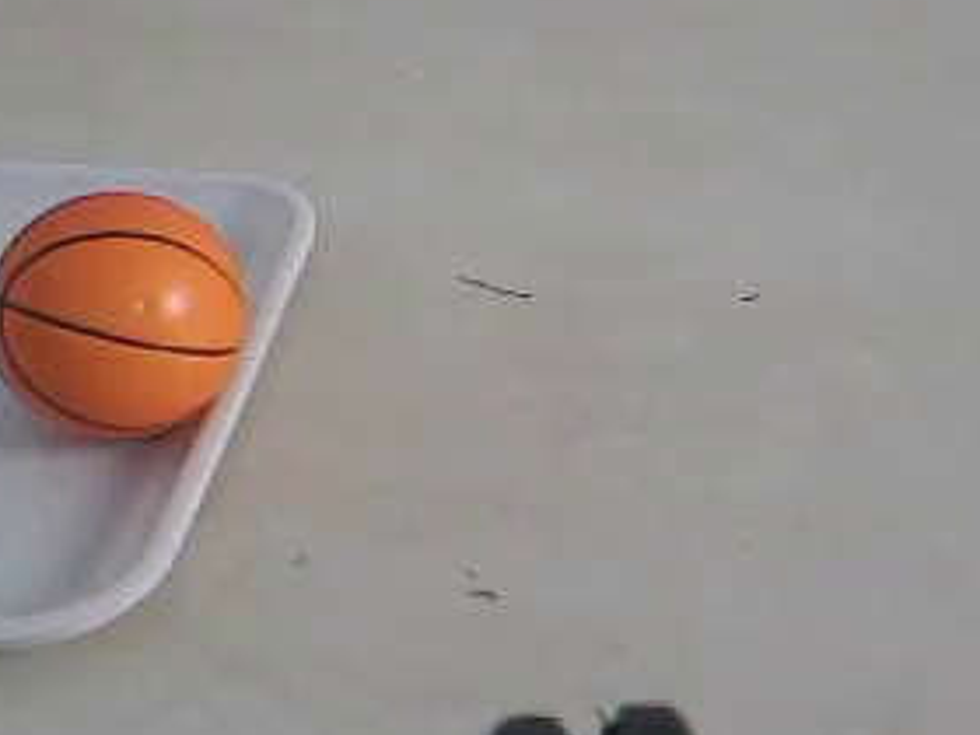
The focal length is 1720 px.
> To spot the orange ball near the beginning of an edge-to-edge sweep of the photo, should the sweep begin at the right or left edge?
left
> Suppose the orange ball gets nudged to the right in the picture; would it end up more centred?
yes
